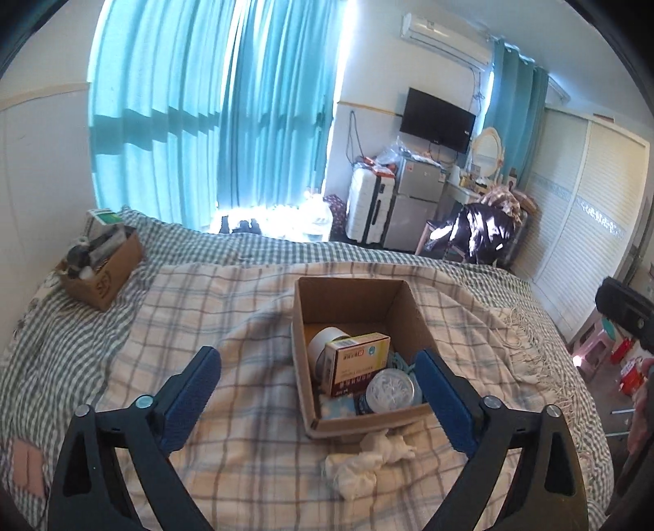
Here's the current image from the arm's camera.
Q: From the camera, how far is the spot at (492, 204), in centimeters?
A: 122.3 centimeters
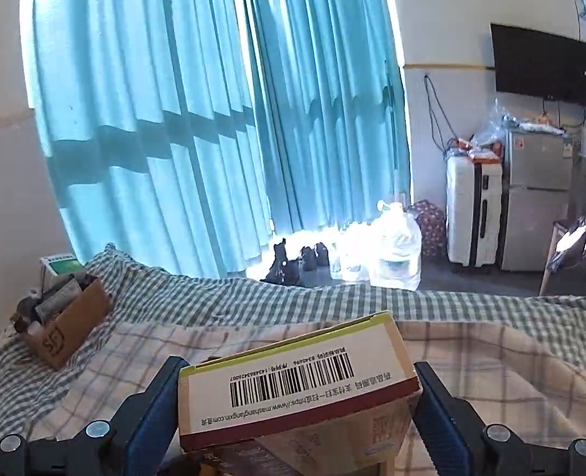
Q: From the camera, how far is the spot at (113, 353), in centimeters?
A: 50.0 centimeters
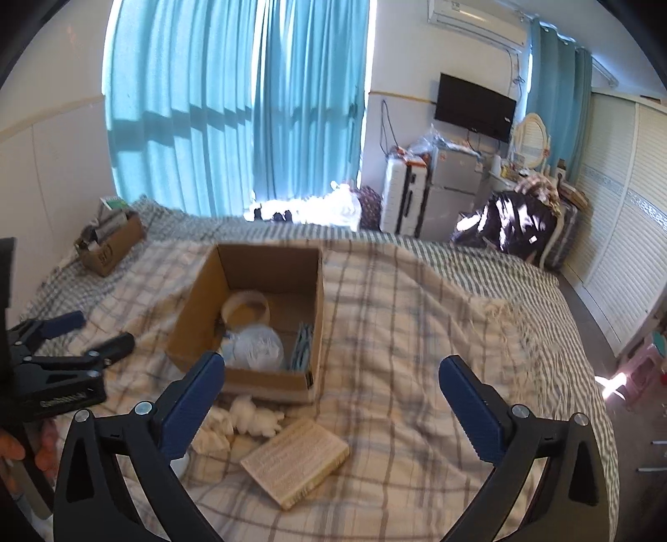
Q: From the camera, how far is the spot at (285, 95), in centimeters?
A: 179.3 centimeters
